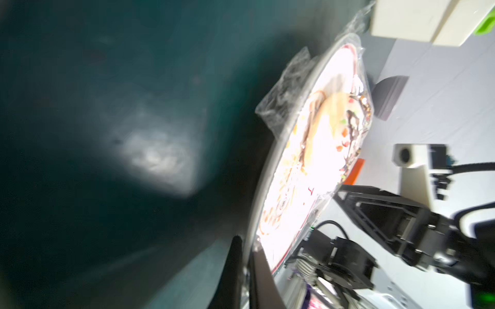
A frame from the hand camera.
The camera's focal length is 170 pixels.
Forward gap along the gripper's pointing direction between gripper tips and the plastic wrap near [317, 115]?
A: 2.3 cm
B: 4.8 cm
B
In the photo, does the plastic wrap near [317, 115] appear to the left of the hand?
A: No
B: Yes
A
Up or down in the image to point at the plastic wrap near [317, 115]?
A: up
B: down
A
